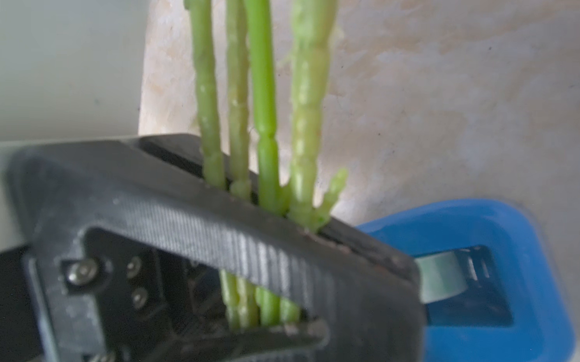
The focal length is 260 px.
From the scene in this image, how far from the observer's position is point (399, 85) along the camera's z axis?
152 millimetres

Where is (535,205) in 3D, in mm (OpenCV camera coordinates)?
(98, 9, 117)

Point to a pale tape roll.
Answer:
(438, 280)

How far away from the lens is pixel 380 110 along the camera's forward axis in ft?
0.514

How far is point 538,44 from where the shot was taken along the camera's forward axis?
0.119 meters

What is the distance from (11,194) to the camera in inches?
1.87

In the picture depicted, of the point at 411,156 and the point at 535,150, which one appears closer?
the point at 535,150

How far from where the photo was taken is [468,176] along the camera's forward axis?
5.15 inches

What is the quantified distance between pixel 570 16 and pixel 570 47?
1.2 centimetres

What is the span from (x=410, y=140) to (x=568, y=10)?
0.233ft

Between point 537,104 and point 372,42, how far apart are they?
0.083 meters

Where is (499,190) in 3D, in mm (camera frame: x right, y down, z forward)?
(90, 4, 124)

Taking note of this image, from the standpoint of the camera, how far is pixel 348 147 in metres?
0.167

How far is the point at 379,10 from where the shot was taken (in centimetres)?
16.1

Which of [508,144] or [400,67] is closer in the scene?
[508,144]

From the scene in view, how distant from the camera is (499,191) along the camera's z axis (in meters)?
0.124

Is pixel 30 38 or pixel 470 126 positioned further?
pixel 470 126

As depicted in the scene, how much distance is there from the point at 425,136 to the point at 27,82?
0.157 m
